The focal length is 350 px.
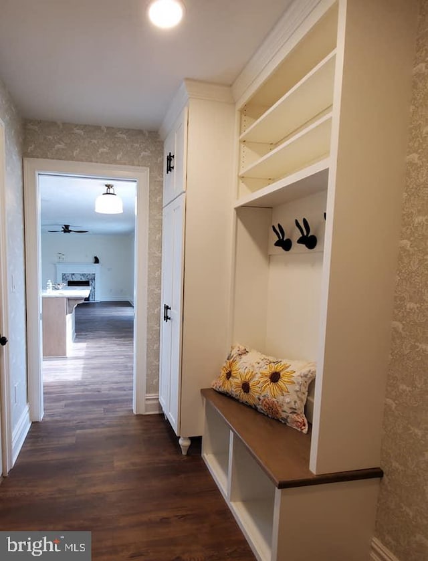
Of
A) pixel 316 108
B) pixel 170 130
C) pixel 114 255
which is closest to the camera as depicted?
pixel 316 108

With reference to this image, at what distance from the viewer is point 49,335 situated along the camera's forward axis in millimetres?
4746

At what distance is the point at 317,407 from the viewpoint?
54.2 inches

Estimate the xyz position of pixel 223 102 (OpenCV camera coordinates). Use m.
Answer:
(0.06, -1.15, 2.24)

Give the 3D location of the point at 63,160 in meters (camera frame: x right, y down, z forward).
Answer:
(-1.21, -0.96, 2.79)

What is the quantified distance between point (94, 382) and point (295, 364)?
2758 mm

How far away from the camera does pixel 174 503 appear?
1953 millimetres

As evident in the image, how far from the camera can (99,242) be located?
11.8 metres

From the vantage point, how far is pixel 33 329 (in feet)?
9.15

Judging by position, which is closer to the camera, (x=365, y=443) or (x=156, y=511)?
(x=365, y=443)

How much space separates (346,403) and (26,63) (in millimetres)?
2403

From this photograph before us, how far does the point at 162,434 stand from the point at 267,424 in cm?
125

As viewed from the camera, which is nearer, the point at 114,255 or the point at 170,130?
the point at 170,130

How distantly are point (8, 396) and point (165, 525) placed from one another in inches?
48.4

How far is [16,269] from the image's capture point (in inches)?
97.0

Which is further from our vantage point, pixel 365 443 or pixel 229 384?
pixel 229 384

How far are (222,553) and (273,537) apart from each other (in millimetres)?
372

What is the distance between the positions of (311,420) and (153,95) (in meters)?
2.23

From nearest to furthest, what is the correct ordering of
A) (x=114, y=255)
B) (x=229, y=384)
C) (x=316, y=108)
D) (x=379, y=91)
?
(x=379, y=91) → (x=316, y=108) → (x=229, y=384) → (x=114, y=255)

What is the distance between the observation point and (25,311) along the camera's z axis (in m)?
2.75

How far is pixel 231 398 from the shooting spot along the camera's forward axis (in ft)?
7.01

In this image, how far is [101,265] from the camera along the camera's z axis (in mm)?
11867

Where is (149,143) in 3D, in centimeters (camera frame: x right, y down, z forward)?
(-55, -117, 296)
